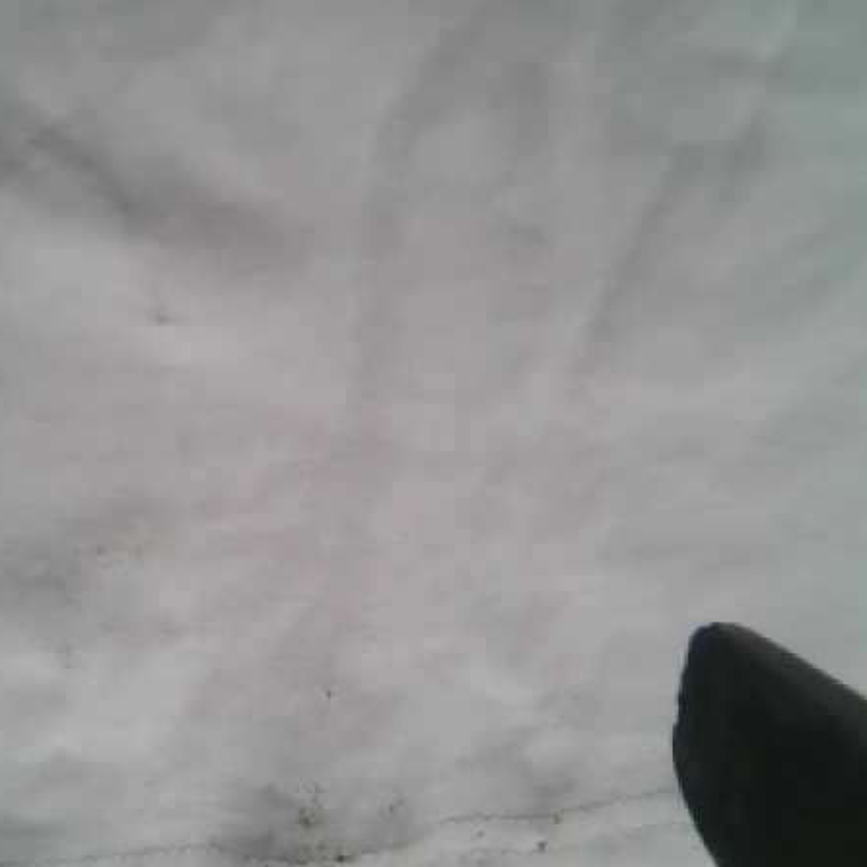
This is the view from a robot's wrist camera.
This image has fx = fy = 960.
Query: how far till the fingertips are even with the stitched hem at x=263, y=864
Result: 39 millimetres
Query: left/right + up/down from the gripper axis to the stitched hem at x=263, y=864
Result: 7 millimetres to the left and 64 millimetres down
